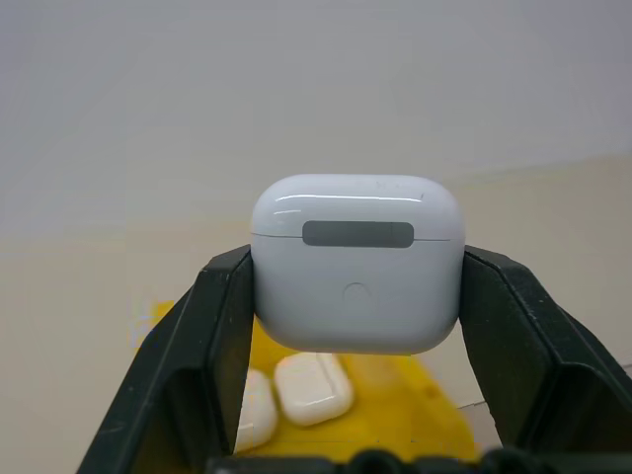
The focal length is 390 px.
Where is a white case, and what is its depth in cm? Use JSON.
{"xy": [358, 252], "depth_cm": 8.6}
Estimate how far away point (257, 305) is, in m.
0.09
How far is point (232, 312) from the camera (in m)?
0.07
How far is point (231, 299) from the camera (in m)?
0.07
